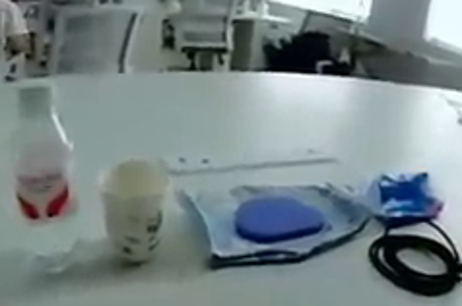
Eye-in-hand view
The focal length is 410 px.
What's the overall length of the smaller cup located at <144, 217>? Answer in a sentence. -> In the real world, the longest dimension of the smaller cup located at <144, 217> is about 10.1 cm.
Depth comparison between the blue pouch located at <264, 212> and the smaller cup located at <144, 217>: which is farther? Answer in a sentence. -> Of the pair the blue pouch located at <264, 212> and the smaller cup located at <144, 217>, the one farther out is the blue pouch.
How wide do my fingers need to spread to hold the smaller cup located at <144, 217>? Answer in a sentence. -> The real width of the smaller cup located at <144, 217> is roughly 5.2 cm.
